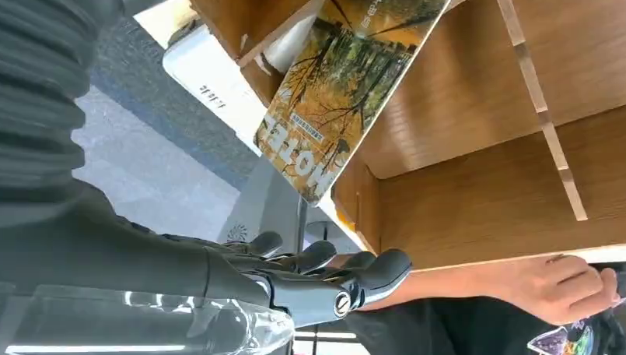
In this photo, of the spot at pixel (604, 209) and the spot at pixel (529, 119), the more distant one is the spot at pixel (529, 119).
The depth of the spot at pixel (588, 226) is 6 inches.
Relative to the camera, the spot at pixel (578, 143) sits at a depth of 7 inches.
